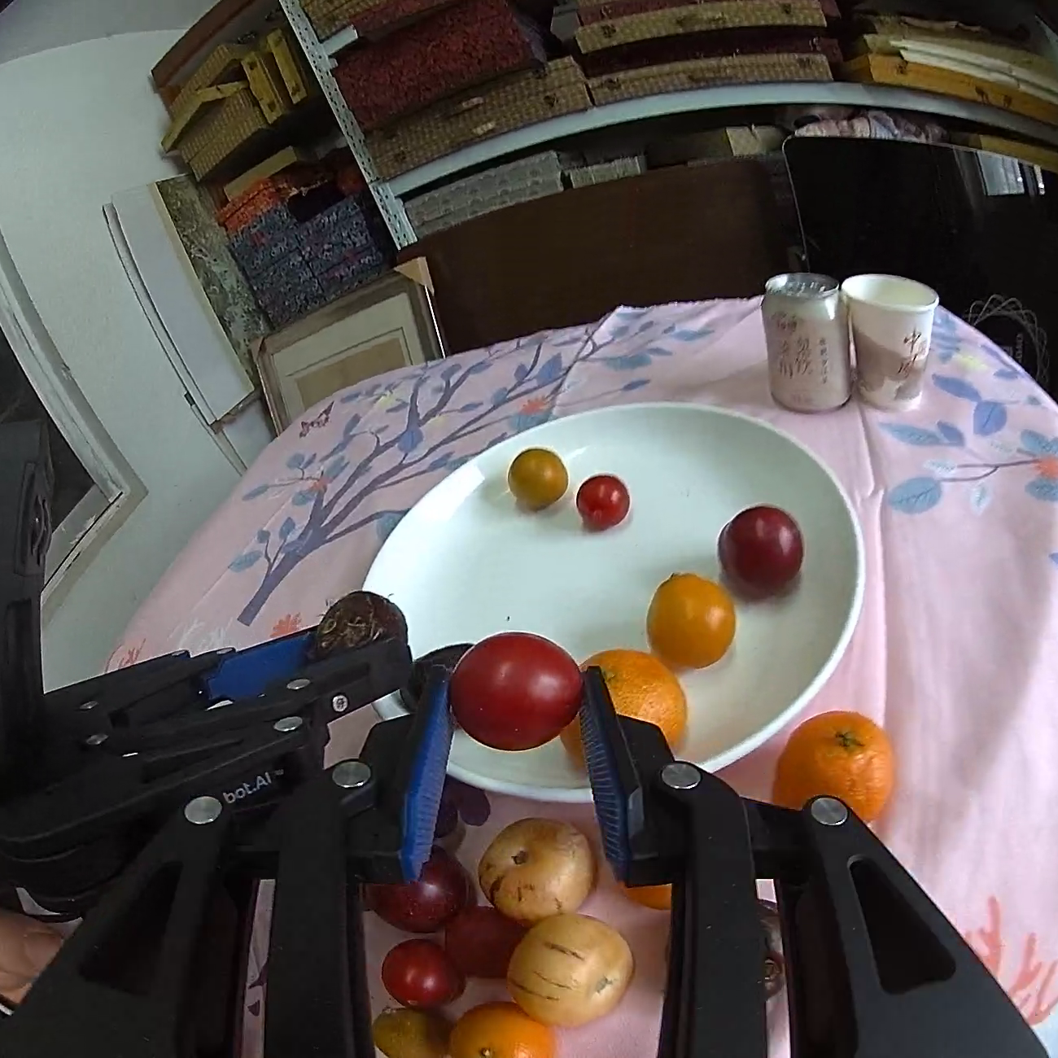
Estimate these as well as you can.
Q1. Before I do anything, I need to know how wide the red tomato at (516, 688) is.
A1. 30 millimetres.

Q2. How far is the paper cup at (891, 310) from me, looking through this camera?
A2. 222 millimetres.

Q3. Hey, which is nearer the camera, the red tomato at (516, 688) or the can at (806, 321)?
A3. The red tomato.

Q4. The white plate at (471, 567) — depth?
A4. 300 millimetres.

